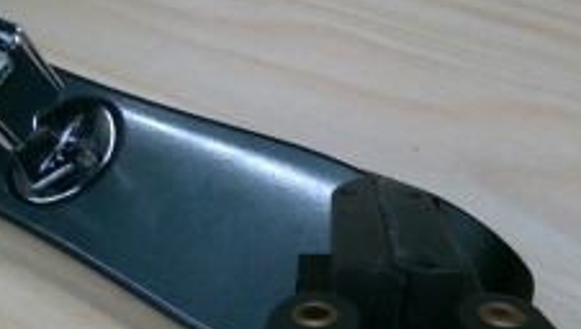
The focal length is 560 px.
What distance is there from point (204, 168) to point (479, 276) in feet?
0.213

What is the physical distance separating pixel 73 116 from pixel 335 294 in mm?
88

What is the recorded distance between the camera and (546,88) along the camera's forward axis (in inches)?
5.76

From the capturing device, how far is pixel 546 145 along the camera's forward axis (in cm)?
13.8

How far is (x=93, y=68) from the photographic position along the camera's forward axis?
16.4 cm

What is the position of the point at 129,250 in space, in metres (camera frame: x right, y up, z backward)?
(-0.034, -0.018, -0.120)

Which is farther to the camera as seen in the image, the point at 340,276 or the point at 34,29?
the point at 34,29

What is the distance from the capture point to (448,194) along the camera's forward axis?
13.4 cm

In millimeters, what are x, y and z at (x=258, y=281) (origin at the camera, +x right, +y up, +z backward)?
(-6, -24, -113)

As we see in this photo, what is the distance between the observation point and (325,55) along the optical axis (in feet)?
0.520

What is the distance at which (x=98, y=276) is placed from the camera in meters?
0.132

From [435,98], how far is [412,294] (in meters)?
0.086

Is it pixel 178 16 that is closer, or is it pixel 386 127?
pixel 386 127

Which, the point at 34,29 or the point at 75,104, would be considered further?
the point at 34,29

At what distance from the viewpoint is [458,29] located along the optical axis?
159mm

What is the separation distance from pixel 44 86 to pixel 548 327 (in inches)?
4.10

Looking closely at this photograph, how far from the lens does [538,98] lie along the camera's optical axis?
5.70 inches
